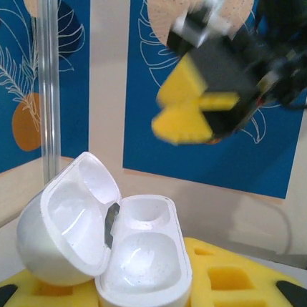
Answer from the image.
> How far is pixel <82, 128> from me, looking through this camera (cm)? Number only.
80.2
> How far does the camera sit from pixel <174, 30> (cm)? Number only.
29.9
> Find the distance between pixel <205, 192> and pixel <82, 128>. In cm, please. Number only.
38.6
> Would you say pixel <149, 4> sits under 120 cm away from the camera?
Yes.
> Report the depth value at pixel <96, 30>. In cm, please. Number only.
71.6
